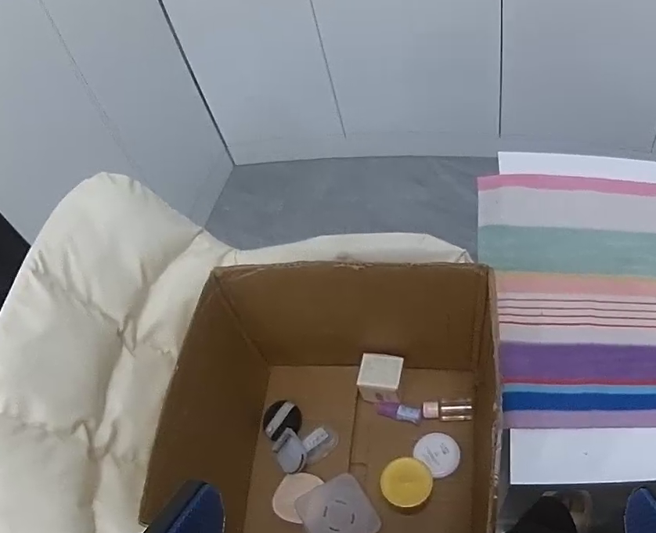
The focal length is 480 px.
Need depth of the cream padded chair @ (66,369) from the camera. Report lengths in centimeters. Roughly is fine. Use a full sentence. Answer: The estimated depth of the cream padded chair @ (66,369) from the camera is 50 cm.
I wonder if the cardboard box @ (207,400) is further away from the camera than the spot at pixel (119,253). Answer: no
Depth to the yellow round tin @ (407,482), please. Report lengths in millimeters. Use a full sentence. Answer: Seen from the camera, the yellow round tin @ (407,482) lies at a depth of 464 mm.
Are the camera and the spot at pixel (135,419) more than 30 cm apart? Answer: yes
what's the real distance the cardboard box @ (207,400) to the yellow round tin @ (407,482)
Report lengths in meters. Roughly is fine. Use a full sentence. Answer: A string stretched from the cardboard box @ (207,400) to the yellow round tin @ (407,482) would measure 0.23 m.
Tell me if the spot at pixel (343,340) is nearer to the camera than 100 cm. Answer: yes
